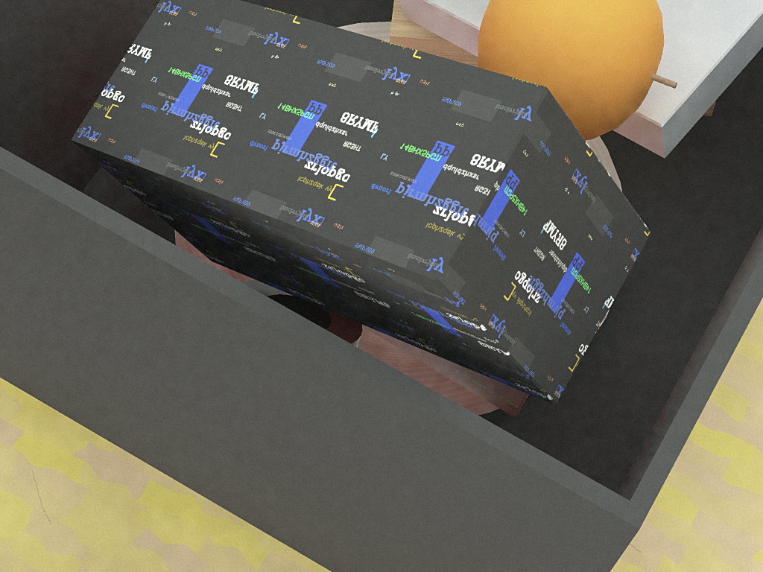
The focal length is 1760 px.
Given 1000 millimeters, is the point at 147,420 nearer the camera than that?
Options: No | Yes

Yes

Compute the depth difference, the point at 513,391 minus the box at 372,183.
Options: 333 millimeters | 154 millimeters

154 millimeters

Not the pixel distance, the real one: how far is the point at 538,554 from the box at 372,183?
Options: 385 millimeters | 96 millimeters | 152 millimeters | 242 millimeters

152 millimeters

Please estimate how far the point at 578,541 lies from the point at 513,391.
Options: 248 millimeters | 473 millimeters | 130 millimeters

130 millimeters

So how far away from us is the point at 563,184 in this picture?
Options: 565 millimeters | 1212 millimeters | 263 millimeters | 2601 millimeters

565 millimeters

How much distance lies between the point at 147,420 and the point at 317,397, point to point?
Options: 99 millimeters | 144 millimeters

144 millimeters

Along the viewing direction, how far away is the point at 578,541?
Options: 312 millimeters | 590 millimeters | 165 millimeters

590 millimeters

